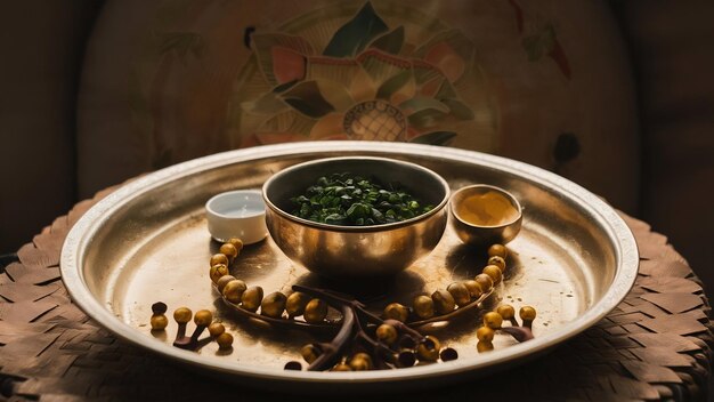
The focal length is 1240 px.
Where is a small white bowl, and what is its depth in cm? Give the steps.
Position in the image: (237, 216)
Edge pixels: (205, 212), (265, 218)
Apparent size = sqrt((265 - 205)**2 + (218 - 212)**2) = 60 px
Actual size ~ 4.2 cm
Depth = focal length * actual size / apparent size = 1240 * 4.2 / 60 = 86.8 cm
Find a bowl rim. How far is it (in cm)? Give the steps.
Position in the image: (347, 226)
Edge pixels: (262, 194), (449, 199)
Apparent size = sqrt((449 - 262)**2 + (199 - 194)**2) = 187 px
Actual size ~ 11.5 cm
Depth = focal length * actual size / apparent size = 1240 * 11.5 / 187 = 76.3 cm
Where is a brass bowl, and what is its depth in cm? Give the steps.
Position in the image: (356, 239)
Edge pixels: (267, 220), (447, 216)
Apparent size = sqrt((447 - 267)**2 + (220 - 216)**2) = 180 px
Actual size ~ 11.4 cm
Depth = focal length * actual size / apparent size = 1240 * 11.4 / 180 = 78.5 cm
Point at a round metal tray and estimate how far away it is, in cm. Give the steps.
Position in the image: (179, 251)
Edge pixels: (61, 265), (635, 265)
Apparent size = 635 - 61 = 574 px
Actual size ~ 38.7 cm
Depth = focal length * actual size / apparent size = 1240 * 38.7 / 574 = 83.6 cm
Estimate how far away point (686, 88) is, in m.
1.157
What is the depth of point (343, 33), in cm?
113.4
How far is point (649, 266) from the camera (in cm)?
85.6
